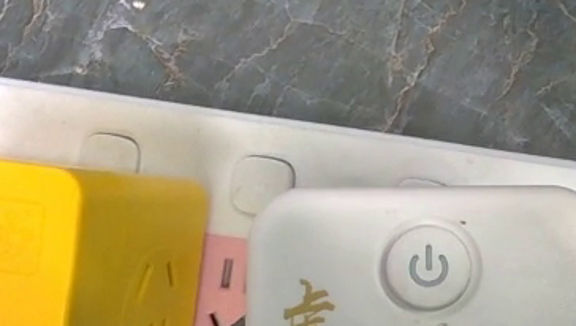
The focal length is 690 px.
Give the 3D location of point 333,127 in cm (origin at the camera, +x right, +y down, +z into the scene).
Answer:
(1.3, -1.0, 19.6)

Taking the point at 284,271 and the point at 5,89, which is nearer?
the point at 284,271

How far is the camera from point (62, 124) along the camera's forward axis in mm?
198

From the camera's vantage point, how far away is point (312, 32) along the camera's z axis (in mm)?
216

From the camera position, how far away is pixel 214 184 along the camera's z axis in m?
0.19

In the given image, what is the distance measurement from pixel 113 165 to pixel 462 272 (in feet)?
0.39

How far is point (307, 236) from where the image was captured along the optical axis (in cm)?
10.5

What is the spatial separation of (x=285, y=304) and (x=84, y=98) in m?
0.11

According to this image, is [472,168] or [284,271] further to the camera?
[472,168]

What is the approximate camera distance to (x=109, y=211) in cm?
13.6

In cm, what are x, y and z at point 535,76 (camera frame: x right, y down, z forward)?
(7.4, -2.6, 19.8)

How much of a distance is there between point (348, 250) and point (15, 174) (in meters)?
0.06

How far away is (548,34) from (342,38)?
62mm

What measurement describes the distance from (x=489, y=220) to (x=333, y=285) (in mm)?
25

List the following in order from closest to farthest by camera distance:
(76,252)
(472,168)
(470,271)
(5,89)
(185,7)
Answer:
(470,271) → (76,252) → (472,168) → (5,89) → (185,7)

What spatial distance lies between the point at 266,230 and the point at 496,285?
0.04 m

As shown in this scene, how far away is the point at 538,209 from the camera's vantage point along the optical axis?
3.86 inches

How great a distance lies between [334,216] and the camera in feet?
0.34

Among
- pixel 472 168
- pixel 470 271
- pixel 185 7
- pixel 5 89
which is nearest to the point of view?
pixel 470 271

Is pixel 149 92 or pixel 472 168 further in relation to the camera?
pixel 149 92

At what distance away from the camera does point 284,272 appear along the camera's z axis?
4.12 inches

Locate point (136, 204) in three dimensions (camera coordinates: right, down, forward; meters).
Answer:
(-0.029, 0.009, 0.146)

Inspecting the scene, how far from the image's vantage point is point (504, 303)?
96mm
